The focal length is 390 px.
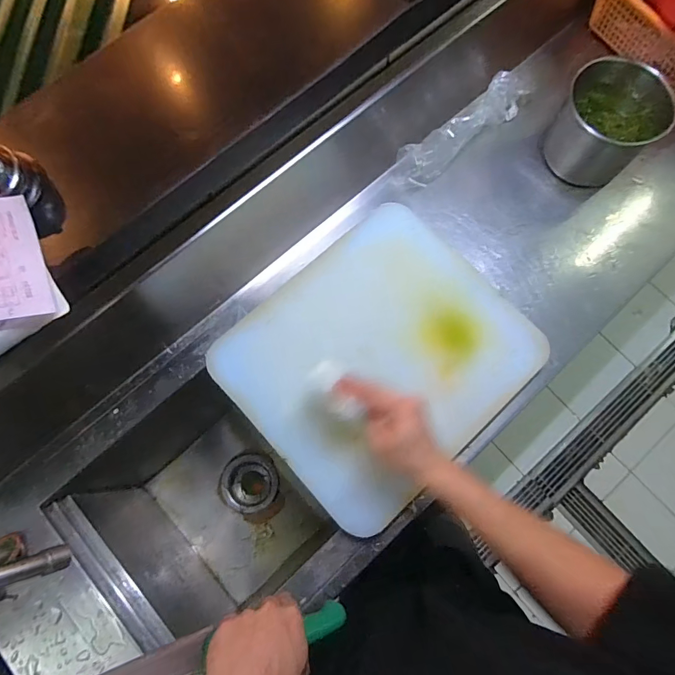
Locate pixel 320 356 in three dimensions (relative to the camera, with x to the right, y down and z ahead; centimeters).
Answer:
(-2.5, 3.0, 58.5)

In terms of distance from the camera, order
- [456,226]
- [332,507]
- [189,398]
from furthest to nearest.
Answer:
1. [189,398]
2. [456,226]
3. [332,507]

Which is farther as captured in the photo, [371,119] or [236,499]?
[236,499]

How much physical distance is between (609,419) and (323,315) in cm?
126.0

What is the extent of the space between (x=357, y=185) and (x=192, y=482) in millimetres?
636

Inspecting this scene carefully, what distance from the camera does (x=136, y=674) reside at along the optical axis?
0.339 meters

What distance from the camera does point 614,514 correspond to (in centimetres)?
123.6

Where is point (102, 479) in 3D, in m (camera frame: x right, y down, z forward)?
(-0.377, 0.230, 0.630)

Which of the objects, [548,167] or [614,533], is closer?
[548,167]

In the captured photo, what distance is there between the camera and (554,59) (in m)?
0.744

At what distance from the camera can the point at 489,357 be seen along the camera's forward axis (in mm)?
552

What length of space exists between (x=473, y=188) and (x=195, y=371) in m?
0.537

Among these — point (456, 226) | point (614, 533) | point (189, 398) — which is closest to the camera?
point (456, 226)

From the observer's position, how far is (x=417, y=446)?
1.341ft

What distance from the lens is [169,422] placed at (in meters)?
0.730

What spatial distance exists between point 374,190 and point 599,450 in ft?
4.045

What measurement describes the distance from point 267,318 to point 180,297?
0.414ft

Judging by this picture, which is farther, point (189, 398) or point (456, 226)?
point (189, 398)

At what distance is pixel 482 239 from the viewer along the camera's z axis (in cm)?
64.5

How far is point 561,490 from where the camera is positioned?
1.297m

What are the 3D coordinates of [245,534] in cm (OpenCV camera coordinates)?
(-18.0, 38.6, 74.9)

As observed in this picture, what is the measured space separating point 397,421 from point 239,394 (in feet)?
0.793

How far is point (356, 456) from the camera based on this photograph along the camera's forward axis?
1.751ft
